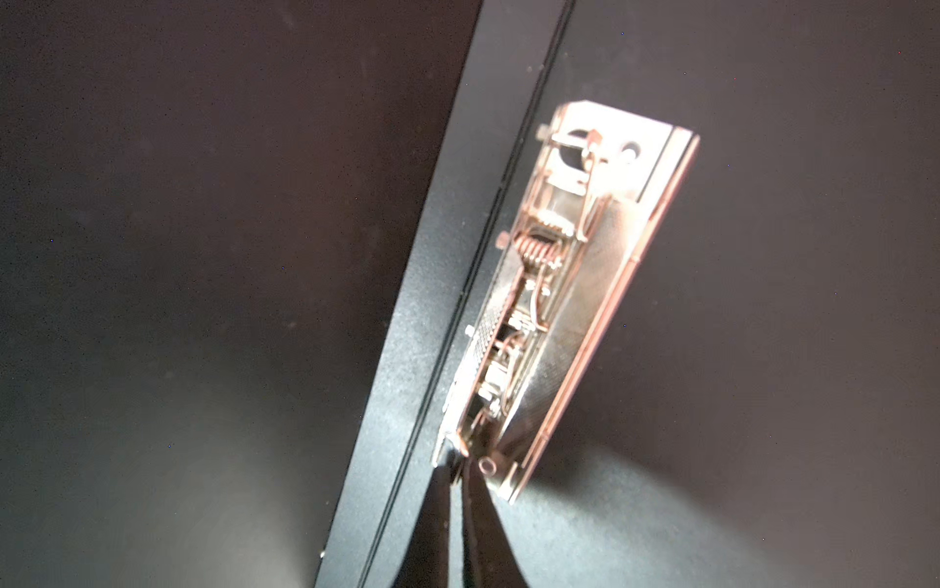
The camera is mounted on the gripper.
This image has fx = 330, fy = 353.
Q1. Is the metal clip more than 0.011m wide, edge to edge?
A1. yes

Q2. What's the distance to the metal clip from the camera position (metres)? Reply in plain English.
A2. The camera's distance to the metal clip comes out to 0.068m.

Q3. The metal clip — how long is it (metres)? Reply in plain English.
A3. At full length, the metal clip measures close to 0.088m.

